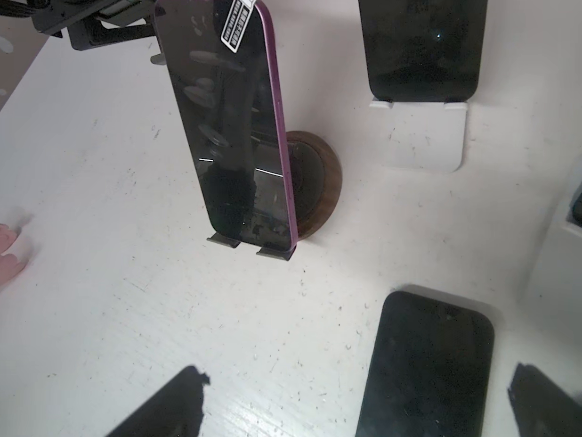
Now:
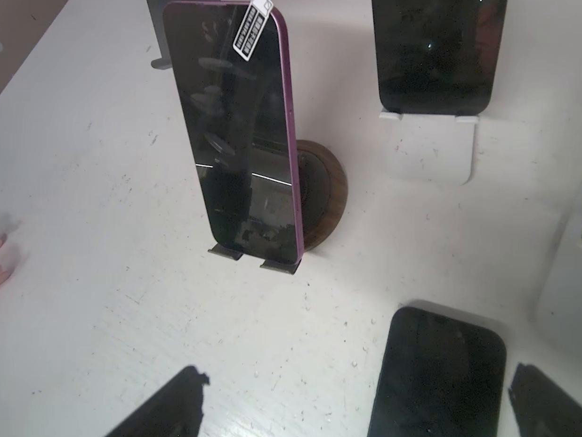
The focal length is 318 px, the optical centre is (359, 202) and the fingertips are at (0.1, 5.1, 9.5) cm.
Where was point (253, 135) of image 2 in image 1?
[251, 129]
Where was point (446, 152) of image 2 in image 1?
[437, 139]
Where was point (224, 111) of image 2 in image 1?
[217, 103]
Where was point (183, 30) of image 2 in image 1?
[174, 25]
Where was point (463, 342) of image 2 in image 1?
[452, 324]
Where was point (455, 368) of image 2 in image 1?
[444, 348]
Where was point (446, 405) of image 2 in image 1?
[435, 384]
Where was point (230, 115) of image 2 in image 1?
[222, 107]
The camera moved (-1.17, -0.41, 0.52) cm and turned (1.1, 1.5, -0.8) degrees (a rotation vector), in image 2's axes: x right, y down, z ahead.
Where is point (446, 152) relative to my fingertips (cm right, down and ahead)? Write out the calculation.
Same point in image 1: (437, 139)
Lens distortion: small
Corrected for the turn = (437, 139) rotated by (-1.1, -1.5, 0.8) degrees = (429, 147)
Shift in x = 429 - 446 = -17 px
Pixels from centre = 429 - 359 = 70 px
Depth = (focal length * move right - pixels from centre * move ahead) / shift = (318 * (-1.17) - 70 * 0.52) / (-17) = (-372.06 - 36.4) / (-17) = -408.46 / (-17) = 24.0 cm
Right of the camera: about 6.6 cm
Down from the camera: about -3.5 cm
Offset = (right, down, depth) - fingertips = (6.6, -3.5, 24.0) - (0.1, 5.1, 9.5) = (6.5, -8.6, 14.5) cm
Between the fingers? no
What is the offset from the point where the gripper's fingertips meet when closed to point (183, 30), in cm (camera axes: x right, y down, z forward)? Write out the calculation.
Same point in image 1: (174, 25)
Lens distortion: small
Corrected for the turn = (174, 25) rotated by (-1.1, -1.5, 0.8) degrees = (167, 28)
Shift in x = 167 - 183 = -16 px
Pixels from centre = 167 - 359 = -192 px
Depth = (focal length * move right - pixels from centre * move ahead) / shift = (318 * (-1.17) - (-192) * 0.52) / (-16) = (-372.06 - (-99.84)) / (-16) = -272.22 / (-16) = 17.0 cm
Right of the camera: about -9.4 cm
Down from the camera: about -8.6 cm
Offset = (right, down, depth) - fingertips = (-9.4, -8.6, 17.0) - (0.1, 5.1, 9.5) = (-9.5, -13.7, 7.5) cm
Between the fingers? no
